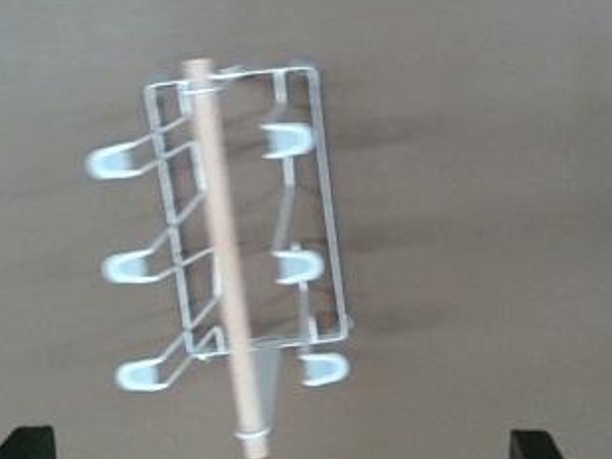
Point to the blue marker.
No blue marker in view, so I can't say.
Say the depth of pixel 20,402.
It's about 67.4 centimetres away.
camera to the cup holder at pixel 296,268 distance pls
That's 47.8 centimetres.
